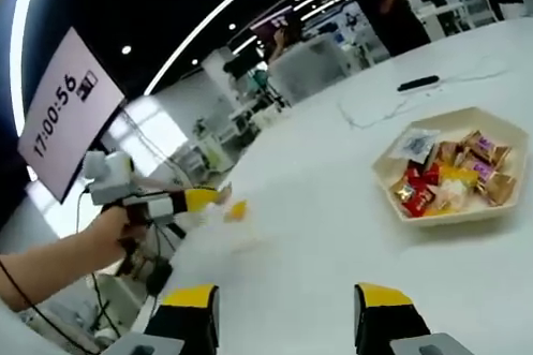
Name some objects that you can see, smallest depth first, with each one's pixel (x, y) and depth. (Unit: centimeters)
1. yellow candy packet: [456, 186]; 18.5 cm
2. red candy packet: [414, 195]; 22.1 cm
3. red candy packet: [431, 176]; 22.6 cm
4. brown candy packet: [446, 152]; 23.4 cm
5. white packet: [416, 145]; 26.4 cm
6. yellow candy packet: [237, 212]; 48.1 cm

